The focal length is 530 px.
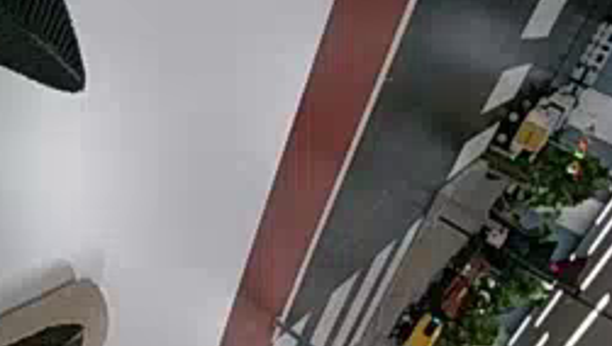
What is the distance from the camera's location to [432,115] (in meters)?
4.49

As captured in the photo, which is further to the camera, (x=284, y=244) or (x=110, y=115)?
(x=284, y=244)

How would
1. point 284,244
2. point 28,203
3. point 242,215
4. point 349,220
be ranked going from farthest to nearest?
point 349,220 → point 284,244 → point 242,215 → point 28,203

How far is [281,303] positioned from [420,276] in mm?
5165

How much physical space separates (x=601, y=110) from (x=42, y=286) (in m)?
14.24

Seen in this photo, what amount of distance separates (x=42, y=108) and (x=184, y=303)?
1.010 feet

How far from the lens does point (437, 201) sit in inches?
255.81

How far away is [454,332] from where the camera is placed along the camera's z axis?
30.823 feet

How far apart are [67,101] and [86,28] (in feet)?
0.14

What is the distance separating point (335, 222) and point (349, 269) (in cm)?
112.5

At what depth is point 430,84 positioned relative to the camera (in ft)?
12.97

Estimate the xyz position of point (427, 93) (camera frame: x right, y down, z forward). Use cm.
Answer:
(90.5, -58.6, 403.0)

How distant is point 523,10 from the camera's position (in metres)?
5.40

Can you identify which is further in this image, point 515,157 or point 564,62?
point 564,62

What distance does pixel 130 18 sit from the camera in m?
0.30

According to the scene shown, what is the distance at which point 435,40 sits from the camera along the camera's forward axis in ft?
11.68

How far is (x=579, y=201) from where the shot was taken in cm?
866.3

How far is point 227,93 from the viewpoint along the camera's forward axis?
422 mm

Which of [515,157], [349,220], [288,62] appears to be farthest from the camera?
[515,157]

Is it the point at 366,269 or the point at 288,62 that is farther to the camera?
the point at 366,269

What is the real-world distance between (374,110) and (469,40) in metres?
1.49

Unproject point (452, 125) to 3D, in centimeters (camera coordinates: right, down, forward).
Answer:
(142.4, -45.7, 526.7)

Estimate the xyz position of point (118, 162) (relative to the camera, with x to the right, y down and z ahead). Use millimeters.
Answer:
(-127, -7, 353)
